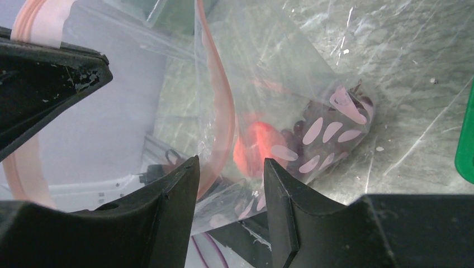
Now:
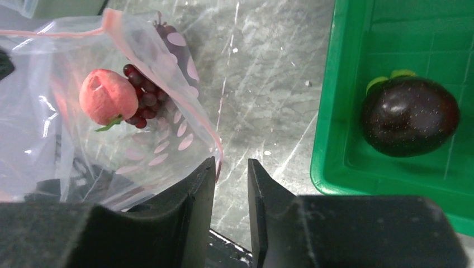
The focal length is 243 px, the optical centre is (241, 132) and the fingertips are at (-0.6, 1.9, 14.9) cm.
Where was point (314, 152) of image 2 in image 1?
[464, 141]
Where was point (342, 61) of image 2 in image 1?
out of view
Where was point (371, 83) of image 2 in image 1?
out of view
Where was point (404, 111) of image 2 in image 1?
out of view
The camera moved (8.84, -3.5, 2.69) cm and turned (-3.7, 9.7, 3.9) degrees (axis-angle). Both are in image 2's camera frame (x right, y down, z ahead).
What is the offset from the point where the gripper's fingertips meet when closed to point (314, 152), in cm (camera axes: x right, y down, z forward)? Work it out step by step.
In image 1: (464, 141)
Lens distortion: small
Corrected for the turn = (464, 141) rotated by (3.7, -9.7, -3.9) degrees = (398, 113)
Shift in x = 398 - 314 = 84 px
Pixels from centre = 398 - 241 = 157 px
Depth = (focal length × move right - pixels from centre × move ahead) / shift = (243 × 8.84 - 157 × 2.69) / 84 = (2148.12 - 422.33) / 84 = 1725.79 / 84 = 20.5 cm
Right of the camera = (x - centre x) × depth / focal length = (314 - 241) × 20.5 / 243 = 6.2 cm
Down from the camera = (y - centre y) × depth / focal length = (152 - 132) × 20.5 / 243 = 1.7 cm
From the fingertips = (right, down, depth) - fingertips = (6.2, 1.7, 20.5) - (-0.6, 1.9, 14.9) = (6.8, -0.2, 5.6) cm
Between the fingers? no
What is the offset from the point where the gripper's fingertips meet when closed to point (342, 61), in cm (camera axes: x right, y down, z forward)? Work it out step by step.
In image 1: out of view, so can't triangulate
Depth ≈ 19.8 cm
Right of the camera = (x - centre x) × depth / focal length = (342 - 241) × 19.8 / 243 = 8.2 cm
Down from the camera = (y - centre y) × depth / focal length = (61 - 132) × 19.8 / 243 = -5.8 cm
From the fingertips = (right, down, depth) - fingertips = (8.2, -5.8, 19.8) - (-0.6, 1.9, 14.9) = (8.8, -7.7, 4.9) cm
Between the fingers? no
